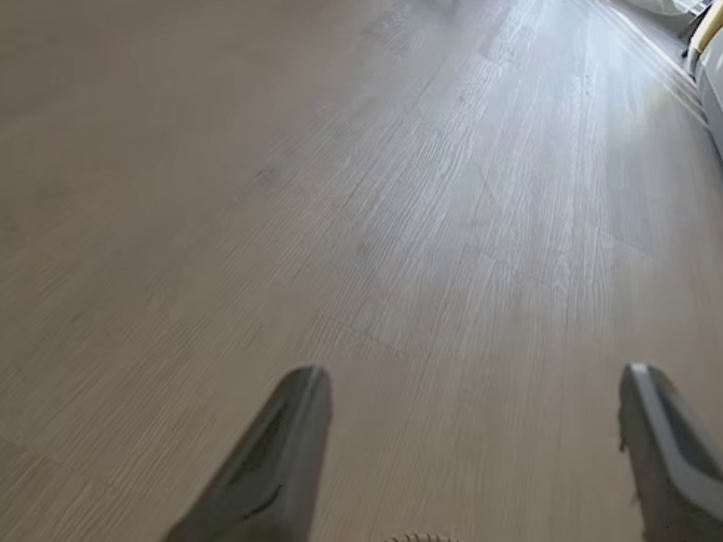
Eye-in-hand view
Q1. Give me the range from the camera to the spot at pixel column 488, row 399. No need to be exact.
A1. about 85 cm

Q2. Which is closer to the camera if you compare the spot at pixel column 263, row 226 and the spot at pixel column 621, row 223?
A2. the spot at pixel column 263, row 226

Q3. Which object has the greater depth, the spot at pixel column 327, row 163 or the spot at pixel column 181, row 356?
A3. the spot at pixel column 327, row 163

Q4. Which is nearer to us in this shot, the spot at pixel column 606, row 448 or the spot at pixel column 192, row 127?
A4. the spot at pixel column 606, row 448

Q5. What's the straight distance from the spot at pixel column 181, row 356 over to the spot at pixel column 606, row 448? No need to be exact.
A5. about 51 cm

